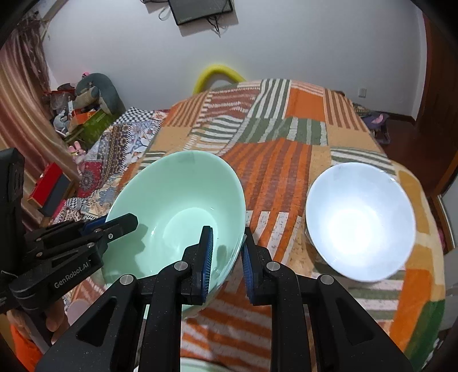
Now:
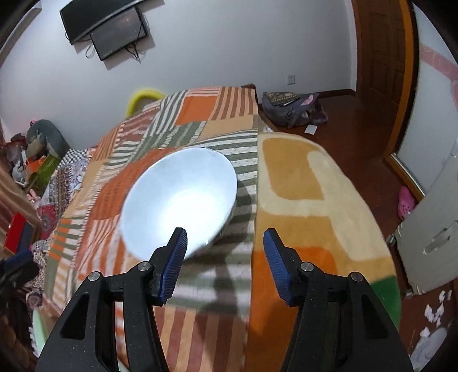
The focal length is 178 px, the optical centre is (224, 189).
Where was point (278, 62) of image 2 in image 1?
[354, 73]
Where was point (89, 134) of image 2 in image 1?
[149, 97]
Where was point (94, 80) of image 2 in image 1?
[165, 43]
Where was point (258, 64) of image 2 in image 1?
[337, 69]
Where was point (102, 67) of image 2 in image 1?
[176, 32]
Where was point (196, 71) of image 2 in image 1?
[277, 60]
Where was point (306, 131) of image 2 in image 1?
hidden
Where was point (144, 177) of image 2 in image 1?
[322, 179]
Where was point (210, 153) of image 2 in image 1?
[385, 178]
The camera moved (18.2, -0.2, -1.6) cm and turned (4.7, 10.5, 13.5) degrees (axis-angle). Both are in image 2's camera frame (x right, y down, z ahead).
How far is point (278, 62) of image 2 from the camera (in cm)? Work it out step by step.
Match in image 1: (354, 73)
Lens distortion: too large to triangulate
Depth ≈ 116.3 cm
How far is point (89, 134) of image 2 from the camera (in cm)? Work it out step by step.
Match in image 1: (149, 97)
Lens distortion: too large to triangulate
Depth ≈ 121.4 cm
